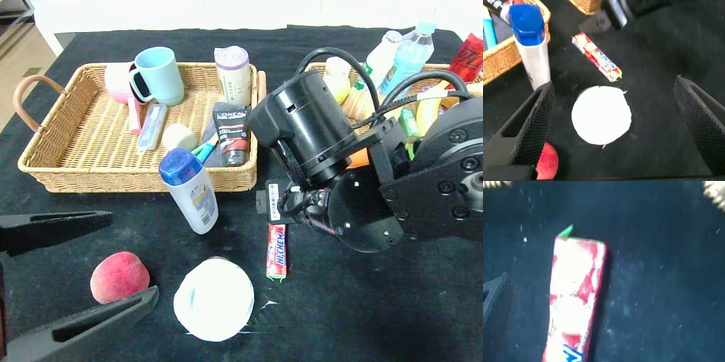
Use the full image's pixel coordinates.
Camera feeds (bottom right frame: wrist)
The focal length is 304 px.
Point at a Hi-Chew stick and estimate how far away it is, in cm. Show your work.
Pixel: (569, 339)
Edge pixels: (547, 339), (589, 345)
Span in the image = √((589 - 547)² + (345 - 339)²) = 42 px
Actual span ≈ 2.5 cm
Depth = focal length × actual span / span in the image = 304 × 2.5 / 42 = 18.1 cm
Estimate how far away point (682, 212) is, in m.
0.181
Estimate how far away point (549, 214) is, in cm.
18.6
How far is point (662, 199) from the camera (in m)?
0.181
